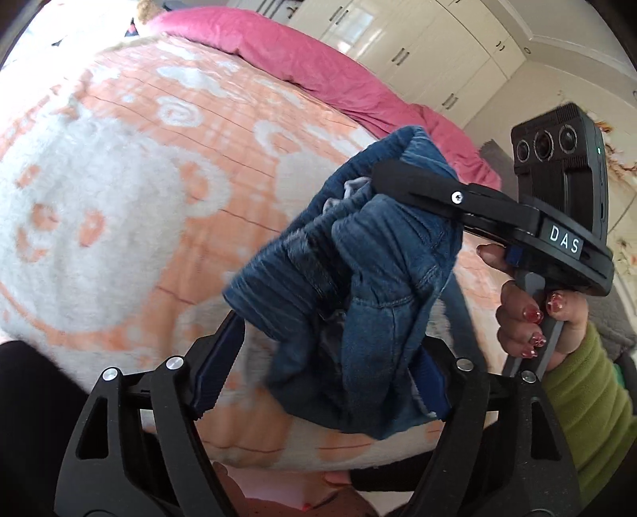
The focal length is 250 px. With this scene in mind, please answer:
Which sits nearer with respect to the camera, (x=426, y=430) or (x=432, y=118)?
(x=426, y=430)

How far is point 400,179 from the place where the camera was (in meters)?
0.098

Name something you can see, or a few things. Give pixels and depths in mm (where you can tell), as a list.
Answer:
- blue denim pants (358, 278)
- orange bear blanket (119, 199): 123 mm
- pink duvet (318, 67): 651 mm

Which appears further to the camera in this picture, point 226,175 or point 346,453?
point 226,175

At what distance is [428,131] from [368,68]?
1878mm

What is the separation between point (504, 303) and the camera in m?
0.140

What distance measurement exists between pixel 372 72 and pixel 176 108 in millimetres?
2700

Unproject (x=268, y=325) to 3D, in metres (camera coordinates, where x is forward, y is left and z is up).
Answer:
(0.112, 0.024, -0.035)

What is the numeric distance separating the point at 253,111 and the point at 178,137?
0.170m

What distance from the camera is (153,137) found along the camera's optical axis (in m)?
0.175

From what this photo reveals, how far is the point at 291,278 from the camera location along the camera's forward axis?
110 millimetres

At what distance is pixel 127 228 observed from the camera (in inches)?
4.68

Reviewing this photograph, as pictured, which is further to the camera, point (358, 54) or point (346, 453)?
point (358, 54)

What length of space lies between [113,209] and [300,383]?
159 mm

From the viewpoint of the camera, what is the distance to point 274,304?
11.1 cm

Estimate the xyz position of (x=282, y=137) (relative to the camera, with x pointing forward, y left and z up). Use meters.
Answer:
(0.328, 0.052, 0.171)

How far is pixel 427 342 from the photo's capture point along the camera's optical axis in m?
0.089

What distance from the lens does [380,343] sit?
0.091 m
